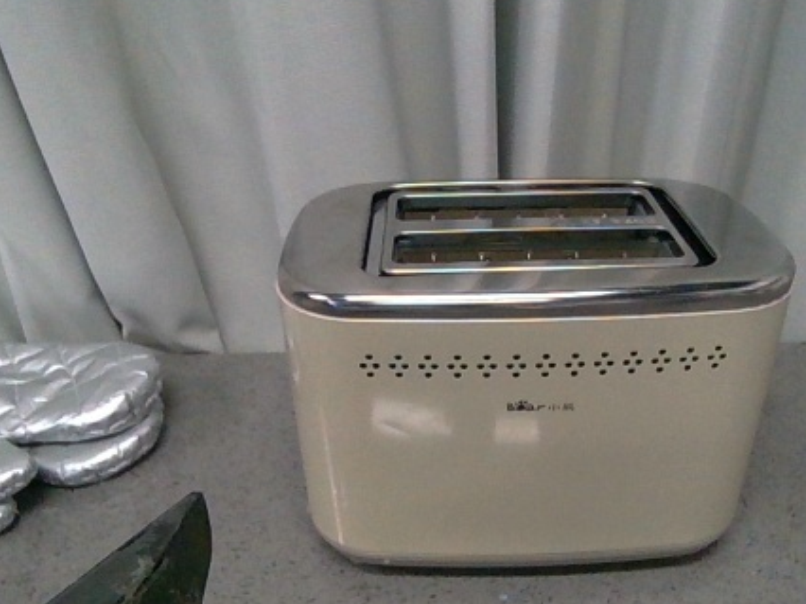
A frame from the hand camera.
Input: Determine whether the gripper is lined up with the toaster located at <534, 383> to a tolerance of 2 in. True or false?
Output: False
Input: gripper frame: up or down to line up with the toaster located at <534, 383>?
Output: Down.
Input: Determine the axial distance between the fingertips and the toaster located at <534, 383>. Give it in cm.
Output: Approximately 21.9 cm.
